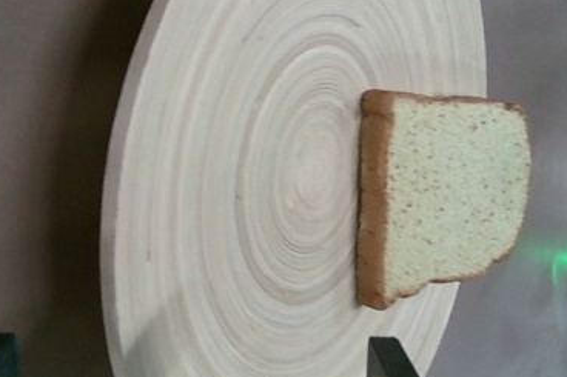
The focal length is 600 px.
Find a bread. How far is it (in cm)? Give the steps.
Location: (444, 162)
Endpoints: (440, 281), (446, 98)
Size in pixels = sqrt((446 - 440)**2 + (281 - 98)**2) = 183 px
Real size ~ 10.5 cm
Depth = focal length * real size / size in pixels = 600 * 10.5 / 183 = 34.4 cm
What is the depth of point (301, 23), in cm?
26.2
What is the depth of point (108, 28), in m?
0.201
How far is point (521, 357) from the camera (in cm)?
73.3
